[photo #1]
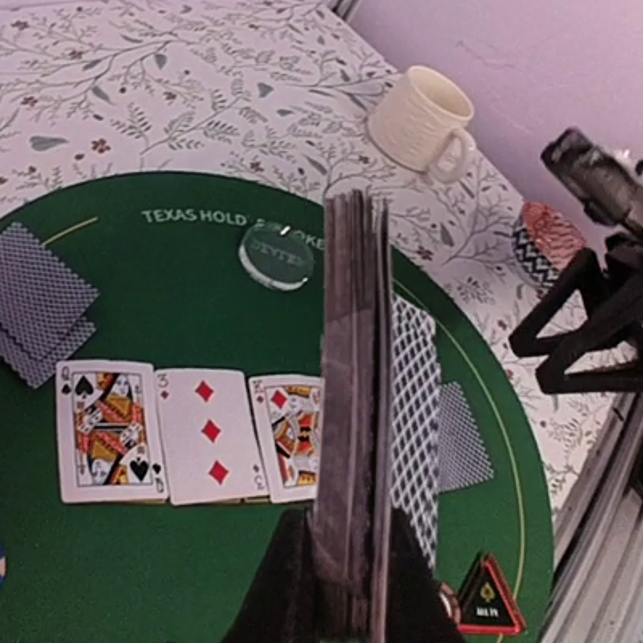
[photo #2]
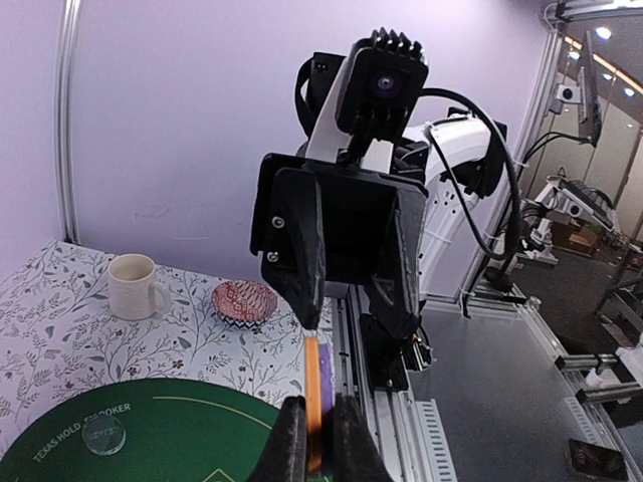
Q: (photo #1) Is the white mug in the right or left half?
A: right
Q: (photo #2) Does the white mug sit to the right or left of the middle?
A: left
